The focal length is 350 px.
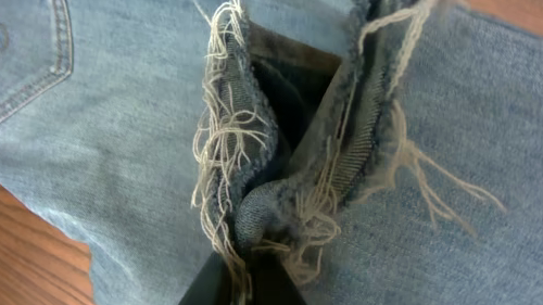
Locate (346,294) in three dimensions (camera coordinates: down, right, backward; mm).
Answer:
(81, 43, -209)

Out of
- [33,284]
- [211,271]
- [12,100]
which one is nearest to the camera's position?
[211,271]

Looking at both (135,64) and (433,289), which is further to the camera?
(135,64)

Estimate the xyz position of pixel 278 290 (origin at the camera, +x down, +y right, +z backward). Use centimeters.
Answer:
(2.6, 0.1, -6.9)

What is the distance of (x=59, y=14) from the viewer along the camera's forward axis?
230mm

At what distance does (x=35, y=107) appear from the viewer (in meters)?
0.218

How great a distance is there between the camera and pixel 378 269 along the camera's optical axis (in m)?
0.203

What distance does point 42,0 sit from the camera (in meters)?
0.230

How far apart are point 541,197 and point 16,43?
0.332m

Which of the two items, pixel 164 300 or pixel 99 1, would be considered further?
pixel 99 1

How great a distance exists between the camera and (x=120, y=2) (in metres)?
0.226

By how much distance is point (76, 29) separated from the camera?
229 millimetres

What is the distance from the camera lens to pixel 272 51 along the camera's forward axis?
206mm

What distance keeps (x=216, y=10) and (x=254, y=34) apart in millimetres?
31

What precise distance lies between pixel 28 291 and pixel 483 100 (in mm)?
342

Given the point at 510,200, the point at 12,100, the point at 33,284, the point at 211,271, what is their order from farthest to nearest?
1. the point at 33,284
2. the point at 12,100
3. the point at 510,200
4. the point at 211,271

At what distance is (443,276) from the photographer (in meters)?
0.201

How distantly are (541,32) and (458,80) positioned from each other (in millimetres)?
46

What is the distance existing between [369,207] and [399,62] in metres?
0.082

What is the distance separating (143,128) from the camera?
0.226 meters

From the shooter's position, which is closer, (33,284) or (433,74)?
(433,74)

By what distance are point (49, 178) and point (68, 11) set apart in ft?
0.383

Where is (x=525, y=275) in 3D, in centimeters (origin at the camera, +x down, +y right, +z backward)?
(6.4, 13.2, -19.8)
